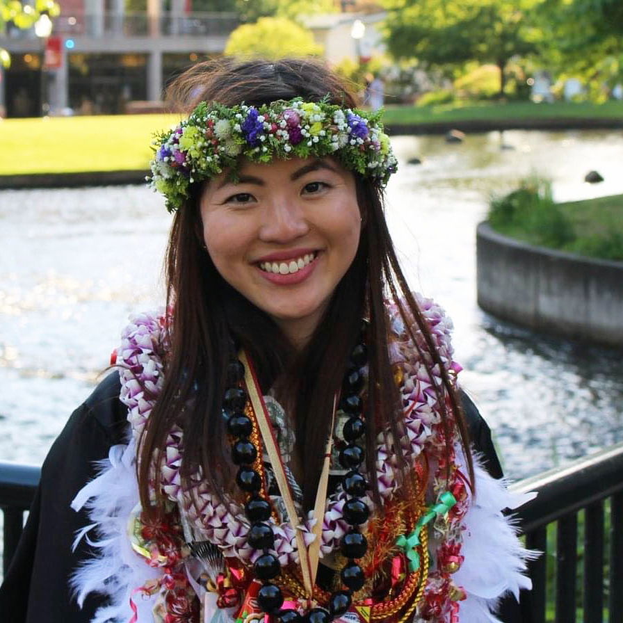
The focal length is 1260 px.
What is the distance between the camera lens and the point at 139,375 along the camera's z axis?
2242 millimetres

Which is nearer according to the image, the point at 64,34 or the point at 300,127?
the point at 300,127

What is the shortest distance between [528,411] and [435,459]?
276 inches

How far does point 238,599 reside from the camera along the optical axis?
2176 millimetres

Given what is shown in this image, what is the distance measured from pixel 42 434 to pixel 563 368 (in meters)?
4.22

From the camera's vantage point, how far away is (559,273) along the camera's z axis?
36.5 feet

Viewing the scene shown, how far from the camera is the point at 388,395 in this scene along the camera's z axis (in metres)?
2.31

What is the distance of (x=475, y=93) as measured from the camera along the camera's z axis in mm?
55000

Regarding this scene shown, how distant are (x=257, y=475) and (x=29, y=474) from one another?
77 cm

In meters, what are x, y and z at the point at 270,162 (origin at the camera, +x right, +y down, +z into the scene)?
(-0.07, -0.26, 2.21)

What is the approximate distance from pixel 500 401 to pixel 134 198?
14.5 m

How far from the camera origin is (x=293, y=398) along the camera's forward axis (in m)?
2.32

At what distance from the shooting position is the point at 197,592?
223 cm

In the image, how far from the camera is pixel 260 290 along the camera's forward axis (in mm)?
2260

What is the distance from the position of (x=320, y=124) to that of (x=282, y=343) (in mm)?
407

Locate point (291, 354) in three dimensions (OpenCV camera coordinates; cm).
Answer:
(-4, 8, 233)

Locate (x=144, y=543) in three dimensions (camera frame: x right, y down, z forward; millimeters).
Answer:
(-294, 408, 2217)

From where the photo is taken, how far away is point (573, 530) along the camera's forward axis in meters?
3.17

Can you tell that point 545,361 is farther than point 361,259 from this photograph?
Yes

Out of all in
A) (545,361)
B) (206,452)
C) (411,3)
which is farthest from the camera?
(411,3)

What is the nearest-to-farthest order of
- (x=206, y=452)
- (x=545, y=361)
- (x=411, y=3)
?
(x=206, y=452)
(x=545, y=361)
(x=411, y=3)

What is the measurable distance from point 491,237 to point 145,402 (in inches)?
406
